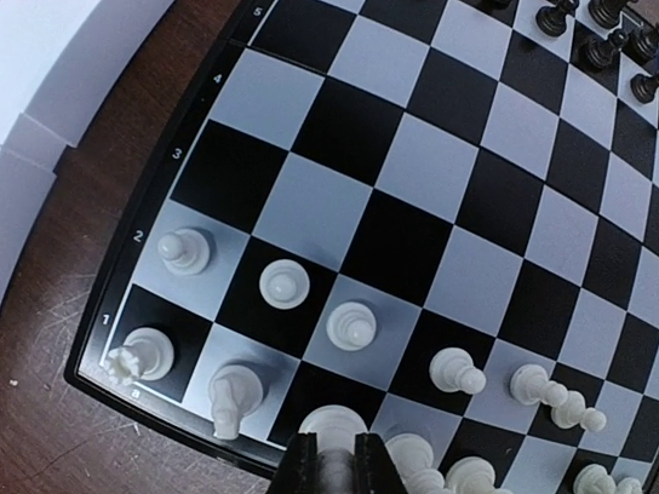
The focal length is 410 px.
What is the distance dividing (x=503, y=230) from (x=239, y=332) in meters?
0.10

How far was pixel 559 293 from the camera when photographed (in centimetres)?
14.4

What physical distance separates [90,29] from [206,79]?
0.159 feet

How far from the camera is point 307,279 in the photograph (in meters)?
0.13

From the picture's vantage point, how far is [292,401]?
0.430ft

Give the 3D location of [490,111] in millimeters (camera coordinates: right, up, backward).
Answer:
(63, 52, -147)

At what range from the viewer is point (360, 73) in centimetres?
14.3

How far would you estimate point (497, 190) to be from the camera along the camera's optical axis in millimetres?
144

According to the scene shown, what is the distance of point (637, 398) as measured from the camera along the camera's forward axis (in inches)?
5.72

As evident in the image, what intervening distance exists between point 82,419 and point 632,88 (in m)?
0.29

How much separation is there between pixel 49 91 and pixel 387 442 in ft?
0.56

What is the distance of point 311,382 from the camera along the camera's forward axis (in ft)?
0.43

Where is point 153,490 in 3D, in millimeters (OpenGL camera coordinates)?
(-72, -101, -138)

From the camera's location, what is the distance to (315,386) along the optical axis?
13.2 cm

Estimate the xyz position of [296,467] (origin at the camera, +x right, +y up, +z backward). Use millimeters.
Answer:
(-7, -46, -76)

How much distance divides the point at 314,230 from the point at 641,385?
16.6 cm

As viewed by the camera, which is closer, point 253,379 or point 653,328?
point 253,379

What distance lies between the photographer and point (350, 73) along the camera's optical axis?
0.14m

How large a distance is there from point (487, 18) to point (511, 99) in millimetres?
40

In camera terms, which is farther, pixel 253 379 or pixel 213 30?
pixel 213 30
